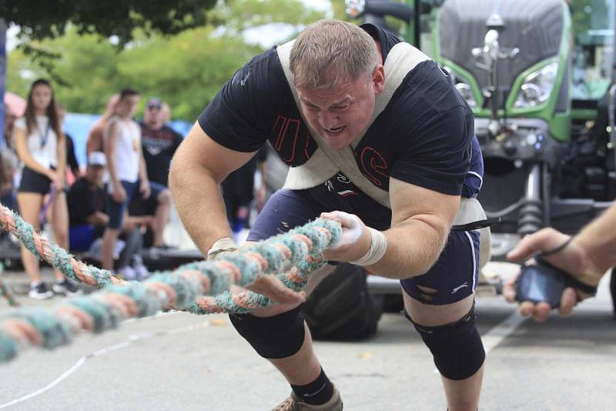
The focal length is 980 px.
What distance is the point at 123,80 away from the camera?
26.0m

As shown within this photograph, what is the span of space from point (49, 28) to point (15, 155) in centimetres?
153

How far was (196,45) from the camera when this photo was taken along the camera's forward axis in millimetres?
24641

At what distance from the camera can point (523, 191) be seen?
21.4 ft

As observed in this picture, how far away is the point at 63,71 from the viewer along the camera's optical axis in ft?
85.5

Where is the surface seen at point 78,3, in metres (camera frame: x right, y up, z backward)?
(-2.02, 1.78, -8.61)

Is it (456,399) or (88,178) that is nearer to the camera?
(456,399)

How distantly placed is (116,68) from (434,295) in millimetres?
23266

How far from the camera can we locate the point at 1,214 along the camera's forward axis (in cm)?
346

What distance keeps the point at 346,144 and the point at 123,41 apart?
21.6ft

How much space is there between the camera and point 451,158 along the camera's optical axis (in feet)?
10.1

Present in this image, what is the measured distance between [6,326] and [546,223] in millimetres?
5169

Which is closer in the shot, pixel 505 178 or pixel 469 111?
pixel 469 111

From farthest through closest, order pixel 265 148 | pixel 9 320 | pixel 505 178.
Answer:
pixel 265 148, pixel 505 178, pixel 9 320

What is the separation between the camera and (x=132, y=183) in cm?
881

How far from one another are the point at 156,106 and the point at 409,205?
23.1 feet

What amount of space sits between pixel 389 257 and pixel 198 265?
2.75ft

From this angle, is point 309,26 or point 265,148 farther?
point 265,148

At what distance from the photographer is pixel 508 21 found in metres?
6.63

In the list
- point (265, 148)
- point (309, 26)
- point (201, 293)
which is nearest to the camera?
point (201, 293)

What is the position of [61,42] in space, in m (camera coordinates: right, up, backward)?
(-6.61, 4.37, -26.22)

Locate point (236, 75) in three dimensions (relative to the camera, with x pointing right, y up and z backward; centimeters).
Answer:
(-25, 45, -336)

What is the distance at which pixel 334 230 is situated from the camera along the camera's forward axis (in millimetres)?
2502
